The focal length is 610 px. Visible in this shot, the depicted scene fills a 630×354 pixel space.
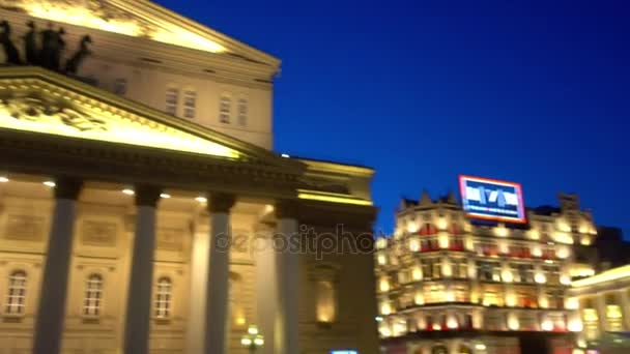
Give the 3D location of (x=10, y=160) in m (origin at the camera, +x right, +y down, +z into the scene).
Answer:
(-12.54, -0.66, 25.22)

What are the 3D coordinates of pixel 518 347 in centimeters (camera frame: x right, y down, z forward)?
(2343, 1961, 7038)

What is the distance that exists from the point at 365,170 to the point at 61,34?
18.0 m

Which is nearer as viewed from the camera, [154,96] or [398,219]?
[154,96]

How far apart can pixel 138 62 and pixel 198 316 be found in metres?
14.4

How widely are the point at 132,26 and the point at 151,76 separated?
2.94 meters

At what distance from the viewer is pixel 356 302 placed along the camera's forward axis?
33.5m

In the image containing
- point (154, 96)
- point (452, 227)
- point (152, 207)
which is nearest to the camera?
point (152, 207)

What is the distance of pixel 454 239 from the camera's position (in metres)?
73.1

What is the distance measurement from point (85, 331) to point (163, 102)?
12684 millimetres

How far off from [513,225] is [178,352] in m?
57.1

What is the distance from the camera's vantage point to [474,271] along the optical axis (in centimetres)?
7188

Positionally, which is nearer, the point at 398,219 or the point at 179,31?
the point at 179,31

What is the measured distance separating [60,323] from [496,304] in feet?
189

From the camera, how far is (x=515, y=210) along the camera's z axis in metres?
77.9

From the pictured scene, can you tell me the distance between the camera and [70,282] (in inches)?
1180

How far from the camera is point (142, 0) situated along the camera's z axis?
33.6 metres

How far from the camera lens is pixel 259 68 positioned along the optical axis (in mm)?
36656

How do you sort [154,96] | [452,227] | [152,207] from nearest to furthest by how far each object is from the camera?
1. [152,207]
2. [154,96]
3. [452,227]

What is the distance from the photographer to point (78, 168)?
85.7 ft

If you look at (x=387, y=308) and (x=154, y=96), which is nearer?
(x=154, y=96)

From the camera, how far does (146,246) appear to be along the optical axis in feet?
85.6

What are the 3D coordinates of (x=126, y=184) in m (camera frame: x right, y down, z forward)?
(-8.26, 0.34, 26.88)
